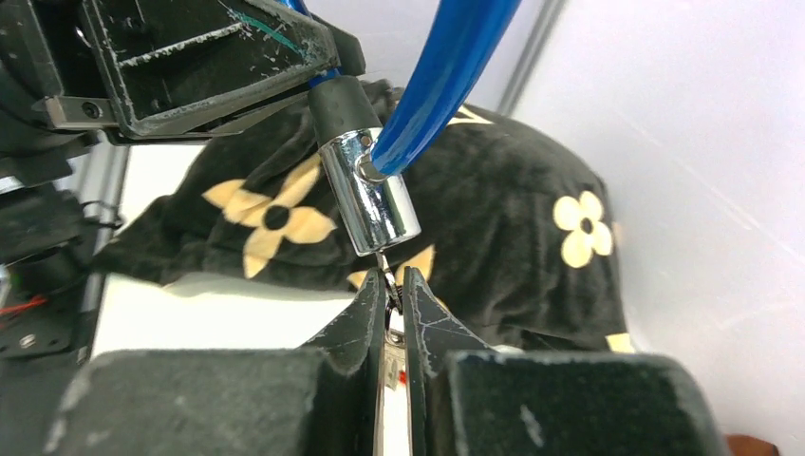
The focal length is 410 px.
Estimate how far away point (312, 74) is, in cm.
13.9
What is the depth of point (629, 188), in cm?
65.3
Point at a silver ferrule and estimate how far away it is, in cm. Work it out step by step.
Location: (373, 199)
Endpoints: (348, 132), (389, 245)
Size in pixels = sqrt((389 - 348)^2 + (245 - 132)^2) = 120 px
True size: about 3.9 cm
Depth = focal length * true size / size in pixels = 410 * 3.9 / 120 = 13.3 cm
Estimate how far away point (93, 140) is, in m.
0.273
